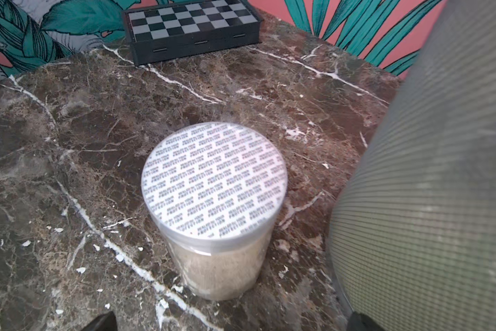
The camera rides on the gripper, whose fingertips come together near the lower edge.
To line the tool tip up with the white printed lid, do you move up or down in the image? Answer in a sentence.
For pointing at the white printed lid, the required shift in the wrist image is up.

L/R offset to the white printed lid from the tips? No need to be exact. Answer in a sentence.
The lateral move that lines the hand up with the white printed lid is 1 cm to the left.

If the hand keeps moving straight where it points, how far until the fingertips are level with the white printed lid? No need to be exact. Answer in a sentence.
In the gripper's forward direction, the gap from the tips to the white printed lid measures 6 cm.

